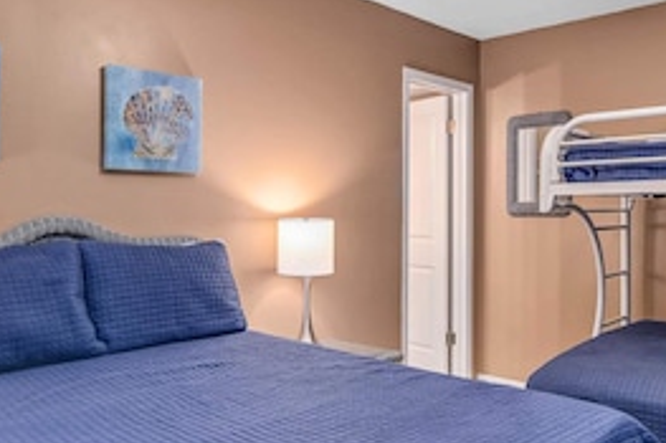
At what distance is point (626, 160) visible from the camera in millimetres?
2711

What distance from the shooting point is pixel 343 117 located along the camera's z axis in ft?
12.0

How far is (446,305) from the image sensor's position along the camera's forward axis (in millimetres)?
4433

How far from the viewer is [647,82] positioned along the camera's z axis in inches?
142

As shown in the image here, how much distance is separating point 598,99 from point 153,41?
262cm

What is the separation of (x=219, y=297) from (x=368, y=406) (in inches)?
44.5

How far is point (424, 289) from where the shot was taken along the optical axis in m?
4.59

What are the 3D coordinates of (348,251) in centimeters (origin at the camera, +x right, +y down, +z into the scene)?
(11, 17, 372)

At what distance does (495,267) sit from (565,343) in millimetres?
709

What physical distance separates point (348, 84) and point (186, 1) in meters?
1.06

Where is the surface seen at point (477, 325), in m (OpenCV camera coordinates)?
(1.04, 0.73, 4.44)

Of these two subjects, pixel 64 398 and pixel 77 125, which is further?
pixel 77 125

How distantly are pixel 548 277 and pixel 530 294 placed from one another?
0.61ft

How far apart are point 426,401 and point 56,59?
77.7 inches

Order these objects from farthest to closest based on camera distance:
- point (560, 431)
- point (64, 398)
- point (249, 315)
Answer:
point (249, 315)
point (64, 398)
point (560, 431)

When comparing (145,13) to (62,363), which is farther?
(145,13)

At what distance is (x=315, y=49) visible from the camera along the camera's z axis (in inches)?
139

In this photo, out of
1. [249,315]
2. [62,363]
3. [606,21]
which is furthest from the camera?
[606,21]

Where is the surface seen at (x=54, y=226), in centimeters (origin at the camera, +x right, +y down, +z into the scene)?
(-104, 2, 256)

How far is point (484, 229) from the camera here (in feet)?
14.6

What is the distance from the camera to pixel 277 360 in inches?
84.7

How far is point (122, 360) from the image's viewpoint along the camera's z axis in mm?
2191

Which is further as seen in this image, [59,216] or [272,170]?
[272,170]
